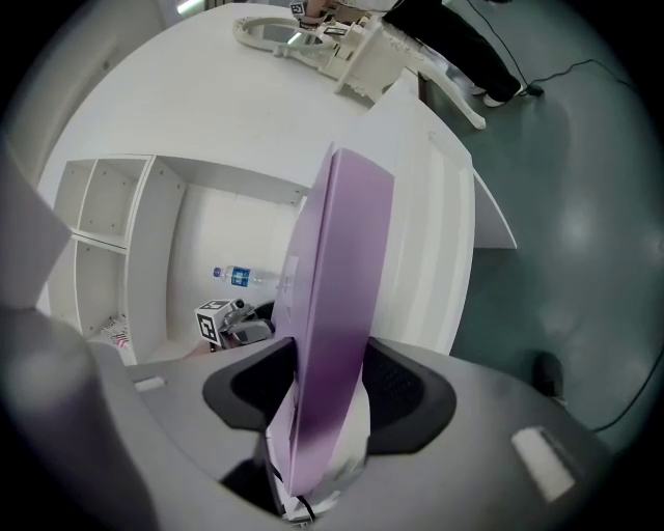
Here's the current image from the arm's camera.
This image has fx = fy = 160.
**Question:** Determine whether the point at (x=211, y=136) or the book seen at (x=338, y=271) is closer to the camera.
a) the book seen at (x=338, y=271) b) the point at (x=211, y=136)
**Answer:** a

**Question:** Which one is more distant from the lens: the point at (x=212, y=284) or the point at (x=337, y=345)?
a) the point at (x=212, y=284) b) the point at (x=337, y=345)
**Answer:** a

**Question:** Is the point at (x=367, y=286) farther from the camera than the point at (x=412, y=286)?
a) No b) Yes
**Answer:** a

